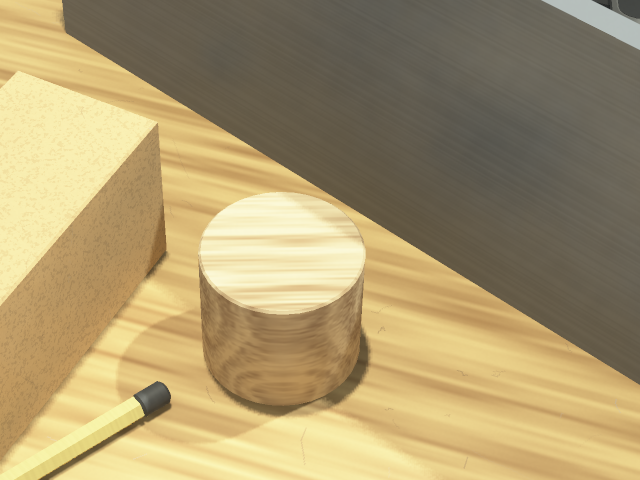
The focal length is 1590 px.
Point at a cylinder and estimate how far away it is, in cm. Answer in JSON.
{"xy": [281, 297], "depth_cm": 45.2}
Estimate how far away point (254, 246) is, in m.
0.465
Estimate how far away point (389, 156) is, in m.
0.508
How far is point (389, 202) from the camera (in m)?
0.522
